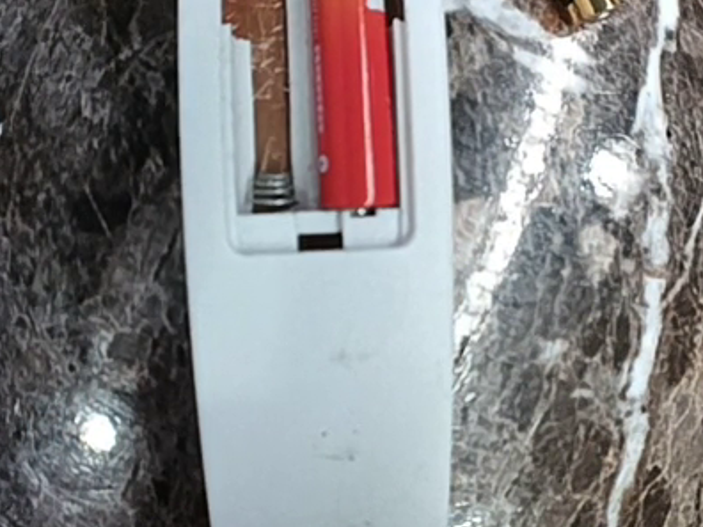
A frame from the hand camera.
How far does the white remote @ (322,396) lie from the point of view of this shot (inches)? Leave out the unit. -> 3.1
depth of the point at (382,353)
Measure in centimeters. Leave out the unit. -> 7.9
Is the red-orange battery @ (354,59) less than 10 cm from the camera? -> Yes.
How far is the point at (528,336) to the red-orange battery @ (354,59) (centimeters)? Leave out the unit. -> 5.8
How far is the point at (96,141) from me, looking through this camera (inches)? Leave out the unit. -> 3.6
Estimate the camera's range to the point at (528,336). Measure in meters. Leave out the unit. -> 0.105
